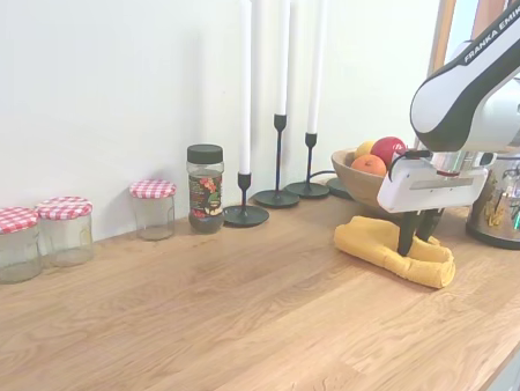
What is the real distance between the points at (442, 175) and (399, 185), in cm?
7.7
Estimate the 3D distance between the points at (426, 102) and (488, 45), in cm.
8.8
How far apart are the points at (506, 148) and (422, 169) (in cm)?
12.5
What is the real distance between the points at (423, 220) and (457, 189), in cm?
7.7
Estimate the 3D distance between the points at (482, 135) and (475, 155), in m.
0.145
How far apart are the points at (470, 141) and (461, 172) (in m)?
0.181
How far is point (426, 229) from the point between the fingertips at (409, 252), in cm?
5.2
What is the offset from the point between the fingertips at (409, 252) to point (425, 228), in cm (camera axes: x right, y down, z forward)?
2.2, -4.2, -2.1
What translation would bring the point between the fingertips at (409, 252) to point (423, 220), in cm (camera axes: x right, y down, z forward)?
1.9, -5.7, -1.8
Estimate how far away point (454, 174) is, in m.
0.695
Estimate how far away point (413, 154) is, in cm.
67.1
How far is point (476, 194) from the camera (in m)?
0.769
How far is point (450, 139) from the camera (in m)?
0.537
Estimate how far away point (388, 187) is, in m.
0.685
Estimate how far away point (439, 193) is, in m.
0.724
